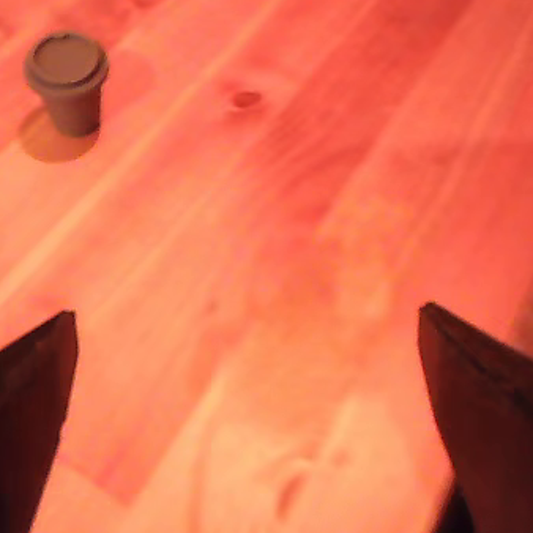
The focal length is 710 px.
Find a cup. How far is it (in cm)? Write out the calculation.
Location: (65, 67)
Endpoints: (56, 127), (71, 34)
Span in the image = √((71 - 56)² + (127 - 34)²) = 94 px
Actual span ≈ 4.3 cm
Depth = focal length × actual span / span in the image = 710 × 4.3 / 94 = 32.5 cm
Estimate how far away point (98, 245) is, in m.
0.297
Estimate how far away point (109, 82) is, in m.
0.351
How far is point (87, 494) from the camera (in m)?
0.241
